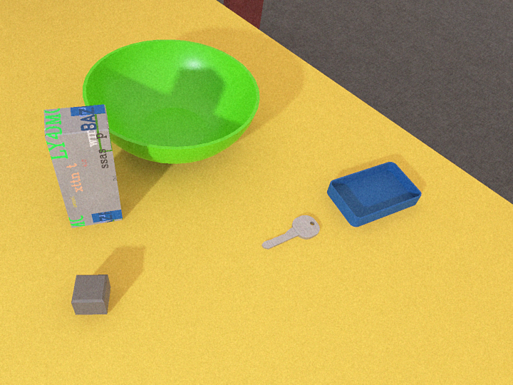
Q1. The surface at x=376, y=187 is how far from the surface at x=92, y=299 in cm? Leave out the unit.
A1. 27

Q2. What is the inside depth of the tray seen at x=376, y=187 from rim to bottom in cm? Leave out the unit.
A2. 1

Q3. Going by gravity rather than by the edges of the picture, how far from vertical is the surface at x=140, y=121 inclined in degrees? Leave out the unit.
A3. 83

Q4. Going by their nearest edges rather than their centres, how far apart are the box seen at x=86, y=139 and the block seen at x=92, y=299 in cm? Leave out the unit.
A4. 5

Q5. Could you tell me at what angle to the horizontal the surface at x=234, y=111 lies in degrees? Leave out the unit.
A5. 48

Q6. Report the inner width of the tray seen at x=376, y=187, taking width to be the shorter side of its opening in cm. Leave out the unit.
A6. 4

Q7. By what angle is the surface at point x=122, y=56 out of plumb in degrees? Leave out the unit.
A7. 13

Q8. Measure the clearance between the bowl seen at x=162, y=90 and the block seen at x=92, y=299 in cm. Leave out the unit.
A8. 10

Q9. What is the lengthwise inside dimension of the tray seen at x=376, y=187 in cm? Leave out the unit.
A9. 7

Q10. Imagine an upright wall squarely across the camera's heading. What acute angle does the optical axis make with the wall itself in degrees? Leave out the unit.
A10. 41

